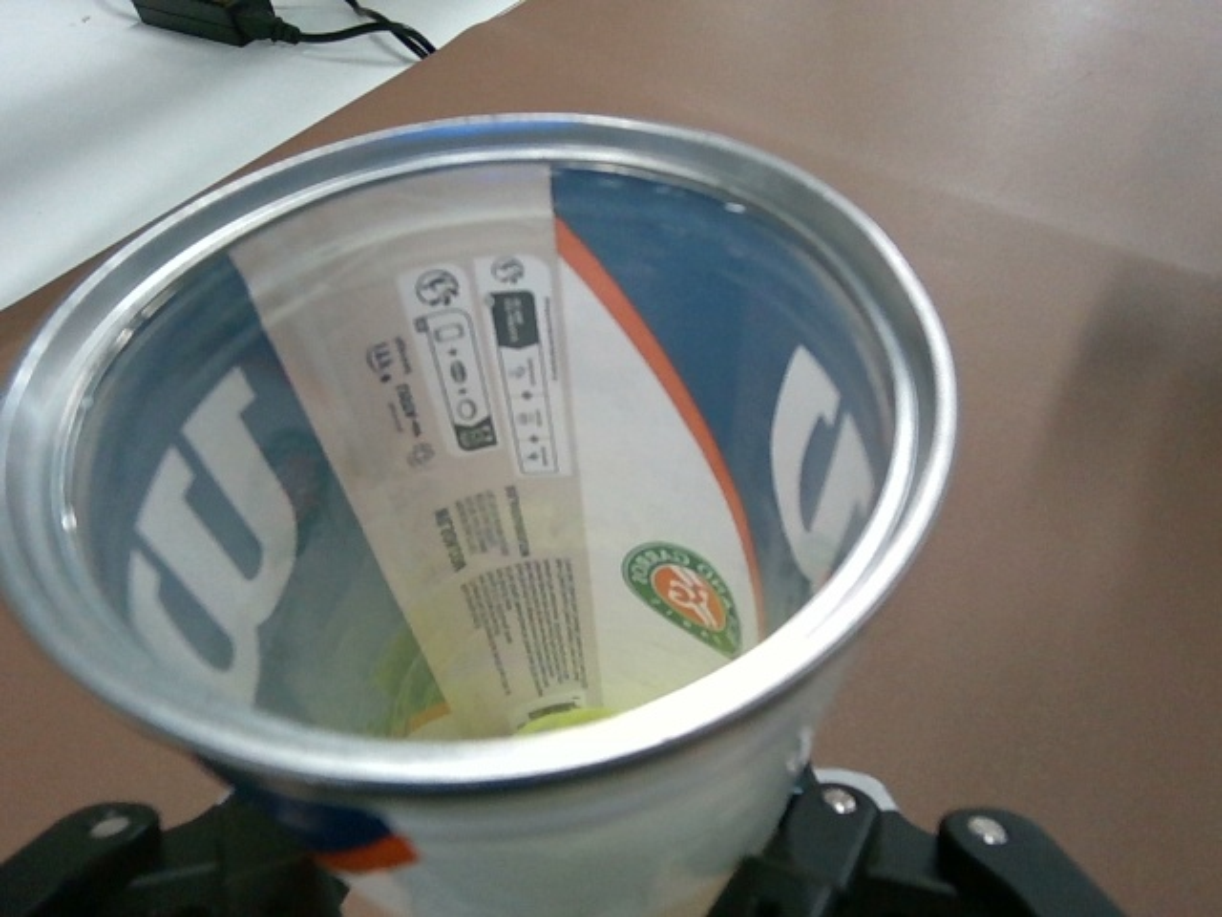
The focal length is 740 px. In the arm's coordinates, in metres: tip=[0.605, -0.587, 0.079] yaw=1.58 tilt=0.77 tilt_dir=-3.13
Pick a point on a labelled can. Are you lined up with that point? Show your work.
Labelled can: at (472, 478)
Going straight down, the gripper lands at: (587, 828)
Offset right in the picture ≈ -0.021 m
Offset up in the picture ≈ 0.050 m
Picture right, in the arm's axes = (cos(yaw), sin(yaw)) = (cos(1.58), sin(1.58)) = (-0.009, 1.000)
Picture up, in the arm's axes = (-sin(yaw), cos(yaw)) = (-1.000, -0.009)
Move = offset right × picture right + offset up × picture up = -0.021 × (-0.009, 1.000) + 0.050 × (-1.000, -0.009) = (-0.050, -0.021) m
Goal = tip + move = (0.605, -0.587) + (-0.050, -0.021) = (0.555, -0.608) m
Distance to move = √((-0.050)² + (-0.021)²) = 0.054 m
Lined up (within 0.02 m)? 0.054 ≥ 0.02, so no
